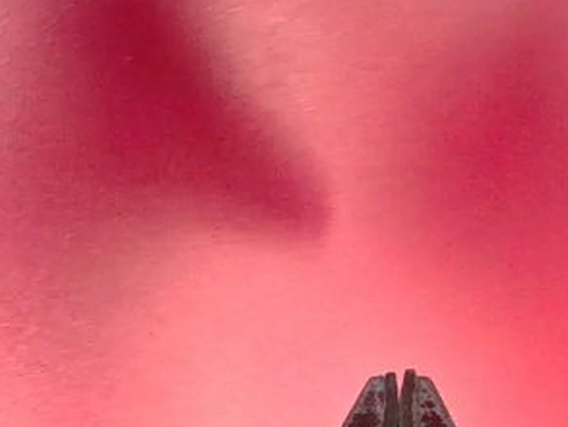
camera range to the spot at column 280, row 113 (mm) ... 169
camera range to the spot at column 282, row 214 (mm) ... 180
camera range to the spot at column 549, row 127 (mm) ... 183
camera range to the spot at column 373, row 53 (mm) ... 167
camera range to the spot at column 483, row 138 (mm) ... 181
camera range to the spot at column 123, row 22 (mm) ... 156
